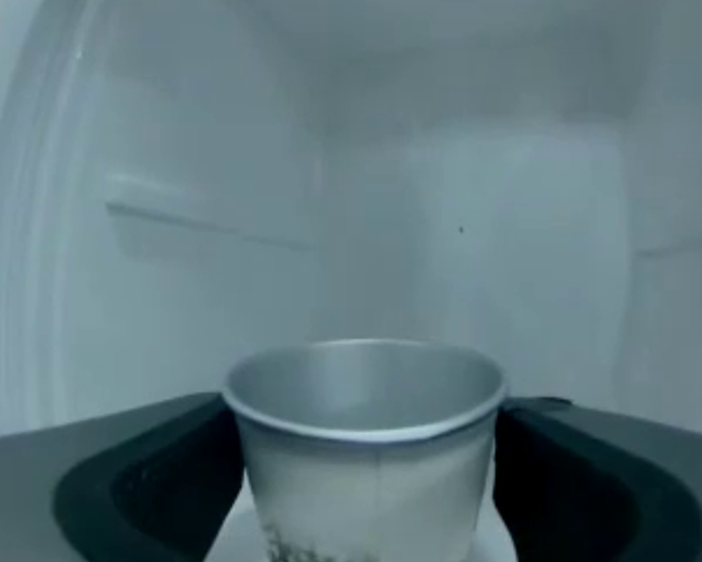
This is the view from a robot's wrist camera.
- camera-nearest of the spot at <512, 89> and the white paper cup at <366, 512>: white paper cup at <366, 512>
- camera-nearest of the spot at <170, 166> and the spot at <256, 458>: spot at <256, 458>
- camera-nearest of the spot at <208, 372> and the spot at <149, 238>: spot at <149, 238>
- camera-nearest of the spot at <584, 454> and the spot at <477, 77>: spot at <584, 454>
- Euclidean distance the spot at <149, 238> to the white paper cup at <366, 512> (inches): 5.3
